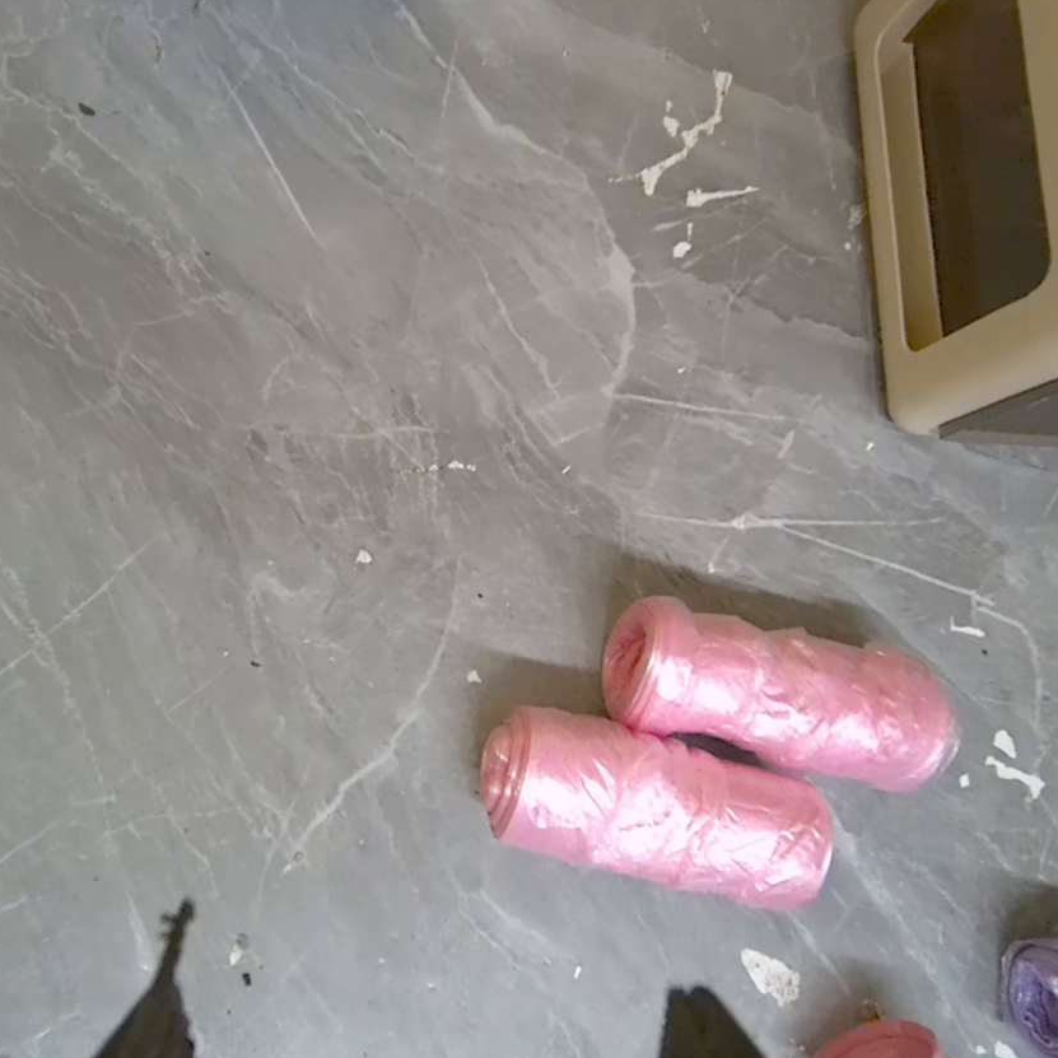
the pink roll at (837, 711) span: 10.6 centimetres.
